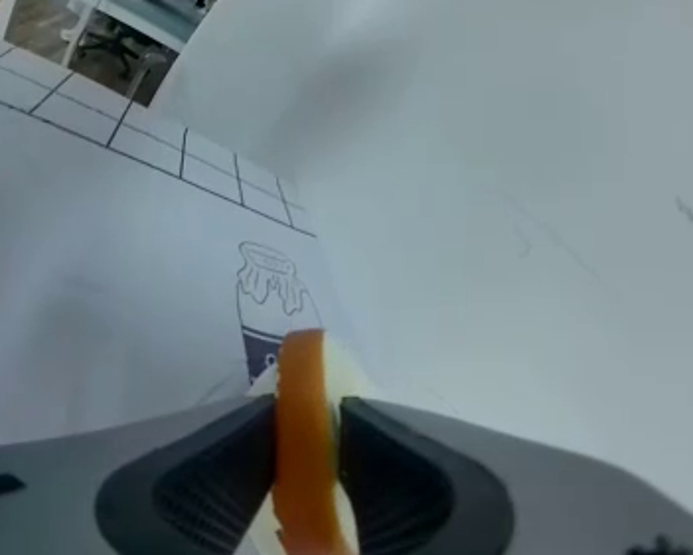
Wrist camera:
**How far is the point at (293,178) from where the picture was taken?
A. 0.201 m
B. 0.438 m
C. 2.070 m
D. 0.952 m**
B.

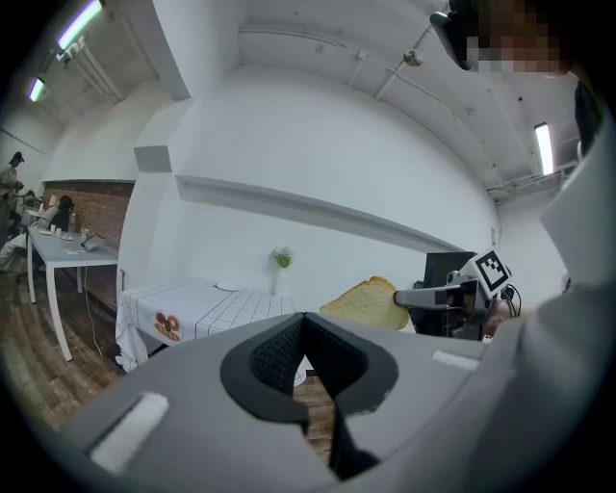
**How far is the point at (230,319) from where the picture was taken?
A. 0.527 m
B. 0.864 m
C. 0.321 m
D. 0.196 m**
A.

